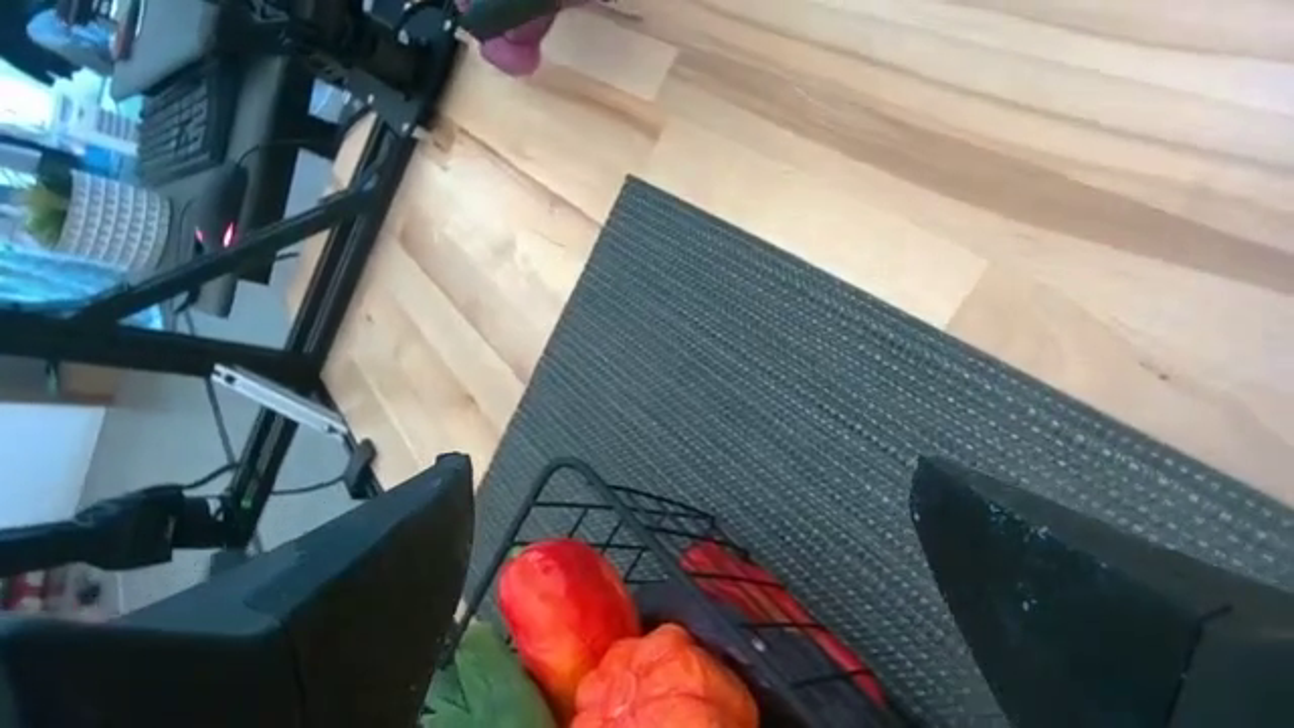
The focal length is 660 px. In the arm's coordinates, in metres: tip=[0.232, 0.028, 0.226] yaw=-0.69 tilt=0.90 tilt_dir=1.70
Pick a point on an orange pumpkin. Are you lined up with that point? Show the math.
Orange pumpkin: pixel (658, 684)
Going straight down, the gripper lands at: (1042, 494)
Offset right in the picture ~ -0.119 m
Offset up in the picture ~ -0.075 m
Picture right, in the arm's axes = (cos(yaw), sin(yaw)) = (cos(-0.69), sin(-0.69)) = (0.771, -0.637)
Picture up, in the arm's axes = (-sin(yaw), cos(yaw)) = (0.637, 0.771)
Move = offset right * picture right + offset up * picture up = -0.119 * (0.771, -0.637) + (-0.075) * (0.637, 0.771) = (-0.140, 0.018) m
Goal = tip + move = (0.232, 0.028) + (-0.140, 0.018) = (0.092, 0.046) m
Distance to move = sqrt((-0.140)**2 + 0.018**2) = 0.141 m
Lined up (within 0.02 m)? 0.141 >= 0.02, so no
